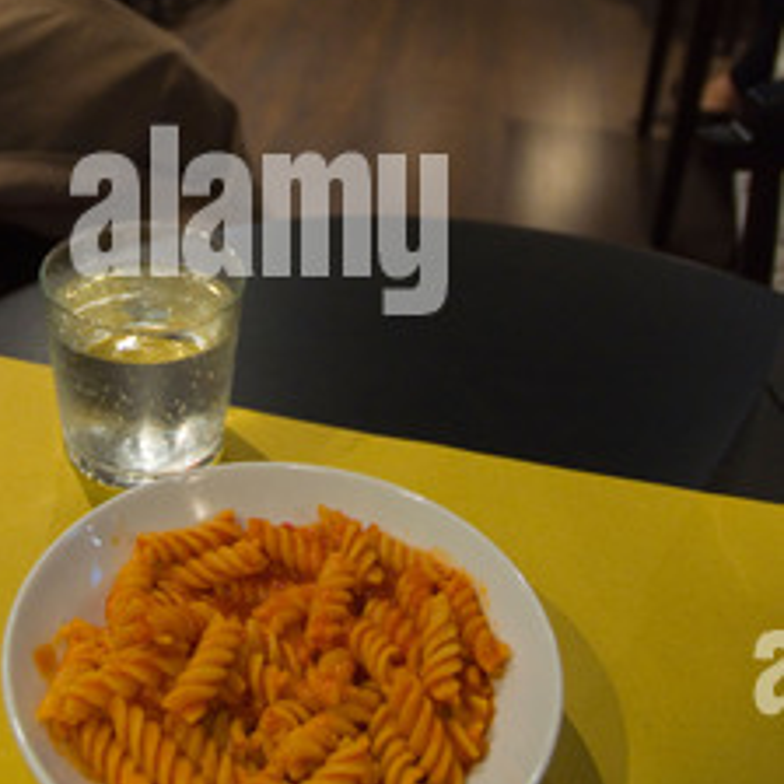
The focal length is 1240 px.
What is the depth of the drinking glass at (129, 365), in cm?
84.3
